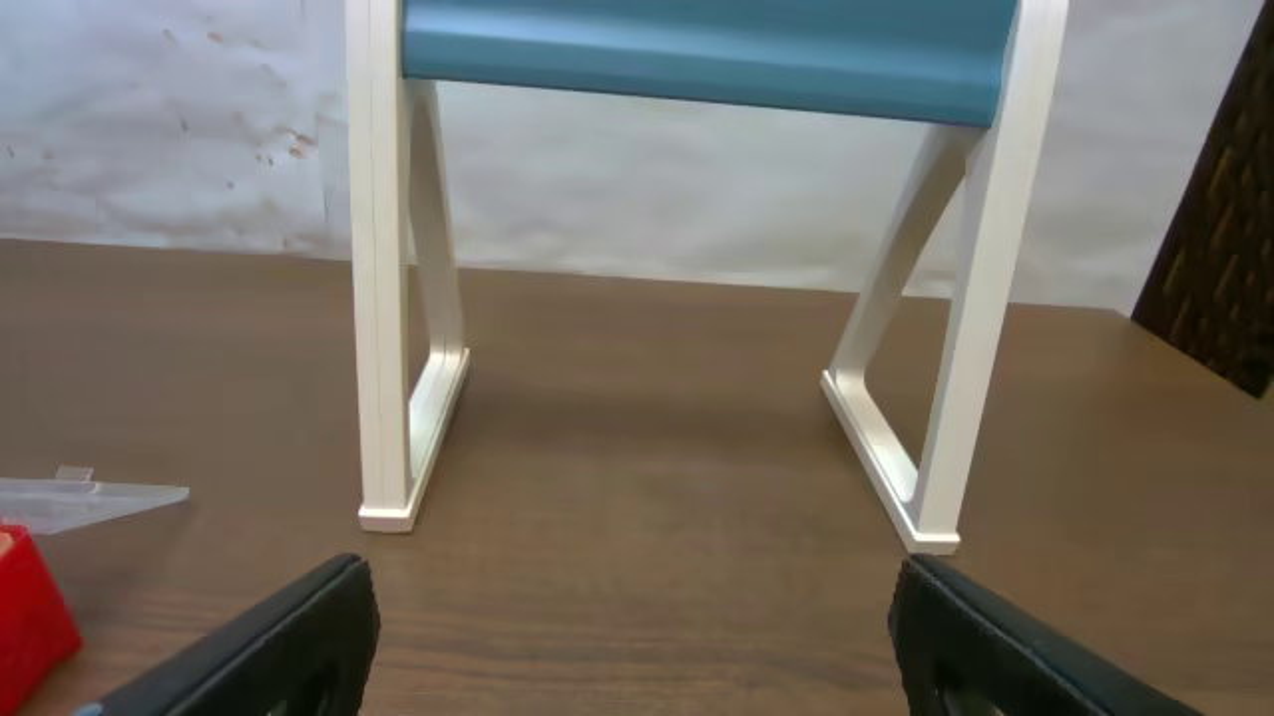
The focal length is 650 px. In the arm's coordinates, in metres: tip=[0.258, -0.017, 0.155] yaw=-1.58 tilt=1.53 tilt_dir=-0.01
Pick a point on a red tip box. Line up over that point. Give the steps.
Red tip box: at (36, 627)
Where the gripper would land: below the picture
Error right in the picture ≈ -0.212 m
Error up in the picture ≈ 0.087 m
Picture right, in the arm's axes = (cos(yaw), sin(yaw)) = (cos(-1.58), sin(-1.58)) = (-0.009, -1.000)
Picture up, in the arm's axes = (-sin(yaw), cos(yaw)) = (1.000, -0.009)
Move = error right · picture right + error up · picture up = -0.212 · (-0.009, -1.000) + 0.087 · (1.000, -0.009) = (0.089, 0.211) m
Goal = tip + move = (0.258, -0.017) + (0.089, 0.211) = (0.347, 0.194) m
Length of the move = √(0.089² + 0.211²) = 0.229 m
Lined up before the move (within 0.02 m)? 0.229 ≥ 0.02, so no
